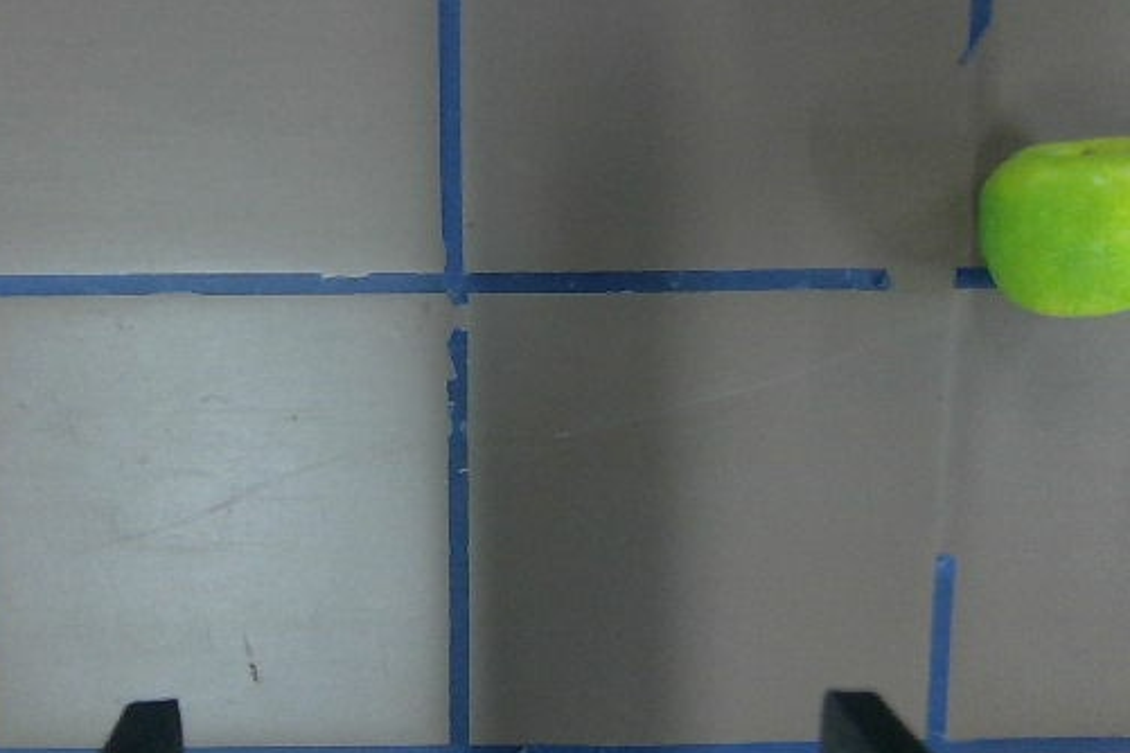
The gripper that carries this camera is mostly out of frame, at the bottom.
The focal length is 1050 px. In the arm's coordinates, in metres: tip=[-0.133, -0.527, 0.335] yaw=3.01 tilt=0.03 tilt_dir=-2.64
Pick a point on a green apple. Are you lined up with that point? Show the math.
Green apple: at (1056, 201)
Going straight down, the gripper lands at: (431, 392)
Error right in the image ≈ 0.257 m
Error up in the image ≈ 0.083 m
Image right, in the arm's axes = (cos(yaw), sin(yaw)) = (cos(3.01), sin(3.01)) = (-0.991, 0.131)
Image up, in the arm's axes = (-sin(yaw), cos(yaw)) = (-0.131, -0.991)
Move = error right · image right + error up · image up = 0.257 · (-0.991, 0.131) + 0.083 · (-0.131, -0.991) = (-0.266, -0.049) m
Goal = tip + move = (-0.133, -0.527) + (-0.266, -0.049) = (-0.399, -0.576) m
Length of the move = √((-0.266)² + (-0.049)²) = 0.270 m
Lined up (within 0.02 m)? 0.270 ≥ 0.02, so no
